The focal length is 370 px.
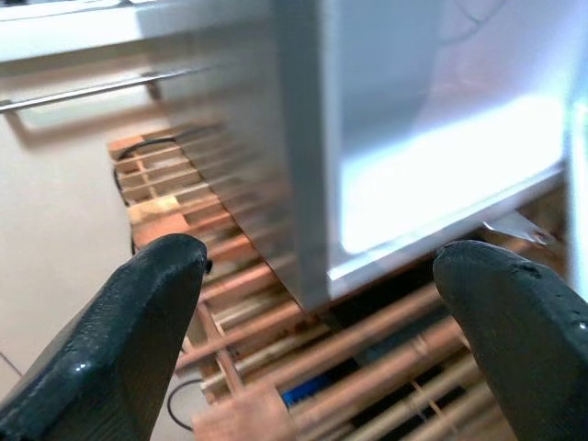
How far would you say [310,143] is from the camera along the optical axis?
0.208 metres

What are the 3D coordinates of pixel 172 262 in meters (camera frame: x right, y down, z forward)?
(-0.026, 0.010, 0.082)

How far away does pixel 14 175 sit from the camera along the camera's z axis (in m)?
0.522

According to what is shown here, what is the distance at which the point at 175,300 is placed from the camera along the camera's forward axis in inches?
3.16

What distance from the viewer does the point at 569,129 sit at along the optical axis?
1.288 feet

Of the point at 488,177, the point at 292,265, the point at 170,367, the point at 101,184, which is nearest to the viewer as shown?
the point at 170,367

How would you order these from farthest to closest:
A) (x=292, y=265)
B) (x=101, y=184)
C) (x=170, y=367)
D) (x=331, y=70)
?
(x=101, y=184)
(x=292, y=265)
(x=331, y=70)
(x=170, y=367)

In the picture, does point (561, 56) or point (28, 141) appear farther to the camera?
point (28, 141)

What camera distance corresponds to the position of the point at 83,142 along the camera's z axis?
538 millimetres

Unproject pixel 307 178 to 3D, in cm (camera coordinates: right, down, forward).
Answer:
(0.9, -2.2, 22.0)

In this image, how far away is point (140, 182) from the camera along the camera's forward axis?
441mm

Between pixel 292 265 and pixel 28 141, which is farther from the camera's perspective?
pixel 28 141

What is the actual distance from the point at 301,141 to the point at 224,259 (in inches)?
5.88

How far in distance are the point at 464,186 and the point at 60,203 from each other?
564mm

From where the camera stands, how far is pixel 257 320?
10.52 inches

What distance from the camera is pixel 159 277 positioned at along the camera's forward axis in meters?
0.074

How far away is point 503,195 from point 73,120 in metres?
0.546

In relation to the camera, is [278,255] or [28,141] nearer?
[278,255]

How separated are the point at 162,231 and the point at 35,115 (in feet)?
0.980

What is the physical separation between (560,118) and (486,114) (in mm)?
85

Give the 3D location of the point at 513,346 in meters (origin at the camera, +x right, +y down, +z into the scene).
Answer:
(0.045, 0.027, 0.075)

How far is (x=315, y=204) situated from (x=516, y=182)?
0.769ft

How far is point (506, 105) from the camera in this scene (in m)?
0.424
